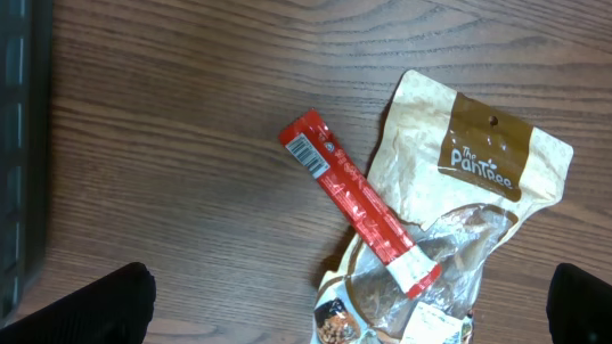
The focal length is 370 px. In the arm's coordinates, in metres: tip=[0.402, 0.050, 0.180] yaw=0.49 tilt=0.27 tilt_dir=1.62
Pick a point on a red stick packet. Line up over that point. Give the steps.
Red stick packet: pixel (307, 139)
Going straight down, the gripper lands at: (316, 148)
Gap right in the image ~ -0.006 m
Gap up in the image ~ 0.006 m
Image right, in the arm's axes = (cos(yaw), sin(yaw)) = (cos(0.49), sin(0.49)) = (0.882, 0.471)
Image up, in the arm's axes = (-sin(yaw), cos(yaw)) = (-0.471, 0.882)
Move = gap right * image right + gap up * image up = -0.006 * (0.882, 0.471) + 0.006 * (-0.471, 0.882) = (-0.008, 0.002) m
Target = tip + move = (0.402, 0.050) + (-0.008, 0.002) = (0.394, 0.052) m
Length of the move = sqrt((-0.008)**2 + 0.002**2) = 0.008 m
Lined up before moving (within 0.02 m)? 0.008 < 0.02, so yes
